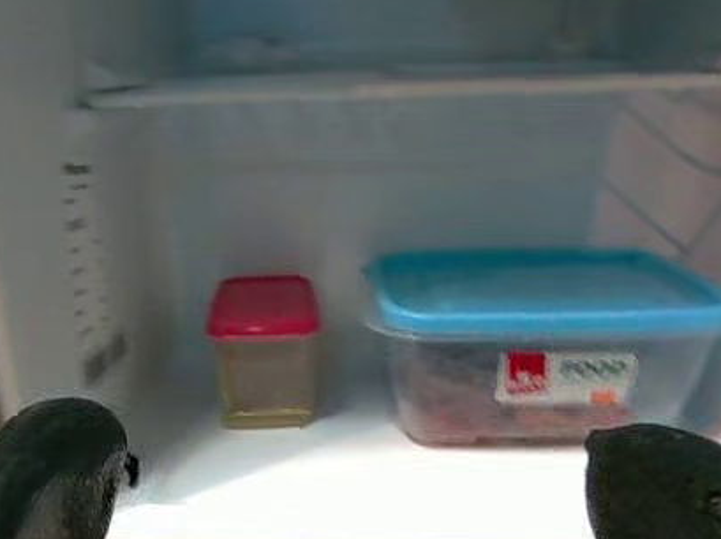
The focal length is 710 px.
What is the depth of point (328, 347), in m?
0.487
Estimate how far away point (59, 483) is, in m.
0.076
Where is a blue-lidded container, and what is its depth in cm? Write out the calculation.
Position in the image: (517, 344)
Edges: (389, 350), (717, 340)
Span in the image = √((717 − 389)² + (350 − 340)²) = 328 px
Physical span ≈ 16.3 cm
Distance = focal length × physical span / span in the image = 710 × 16.3 / 328 = 35.3 cm
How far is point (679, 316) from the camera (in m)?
0.348
